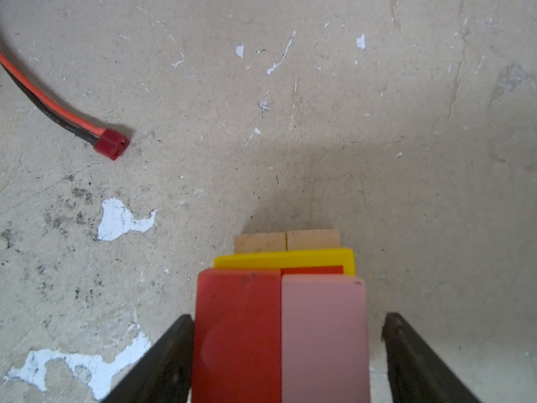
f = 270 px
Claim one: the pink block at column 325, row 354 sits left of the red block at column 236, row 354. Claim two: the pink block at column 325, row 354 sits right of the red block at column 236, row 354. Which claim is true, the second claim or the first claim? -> The second claim
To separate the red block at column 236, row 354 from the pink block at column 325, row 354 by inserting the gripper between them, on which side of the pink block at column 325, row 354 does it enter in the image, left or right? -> Left
